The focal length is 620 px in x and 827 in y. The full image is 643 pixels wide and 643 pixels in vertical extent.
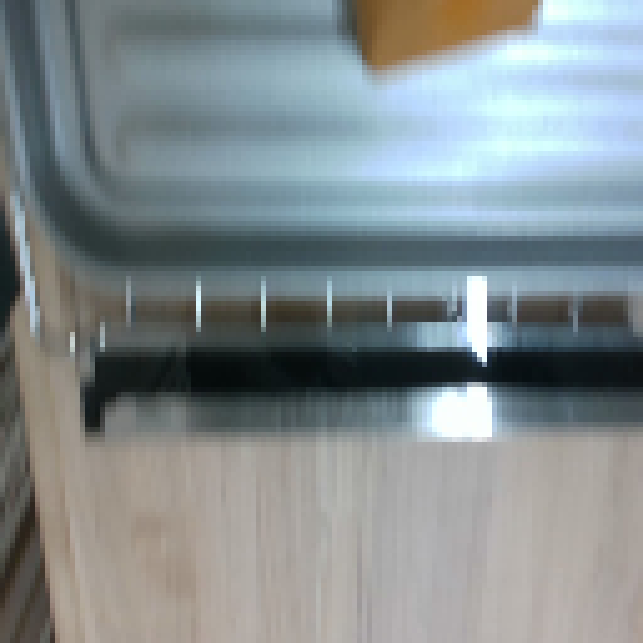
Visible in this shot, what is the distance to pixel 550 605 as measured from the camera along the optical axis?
379 mm

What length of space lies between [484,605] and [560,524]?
0.192 feet

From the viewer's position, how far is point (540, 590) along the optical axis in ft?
1.233

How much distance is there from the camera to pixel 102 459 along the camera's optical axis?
0.320m

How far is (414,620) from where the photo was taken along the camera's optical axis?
37.8cm

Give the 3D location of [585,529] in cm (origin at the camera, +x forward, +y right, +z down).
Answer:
(36.3, 15.3, 9.1)

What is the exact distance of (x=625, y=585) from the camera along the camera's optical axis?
0.377 m

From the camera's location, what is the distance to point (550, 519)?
360 millimetres

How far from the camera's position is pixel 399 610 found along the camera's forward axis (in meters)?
0.375

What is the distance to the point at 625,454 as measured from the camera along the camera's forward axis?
0.349 metres

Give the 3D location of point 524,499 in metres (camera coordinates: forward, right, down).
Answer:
(0.355, 0.115, 0.077)

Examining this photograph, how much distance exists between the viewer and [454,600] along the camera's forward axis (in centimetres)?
37.5

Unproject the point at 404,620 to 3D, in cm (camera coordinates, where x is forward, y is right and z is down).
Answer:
(37.8, 5.0, 13.6)
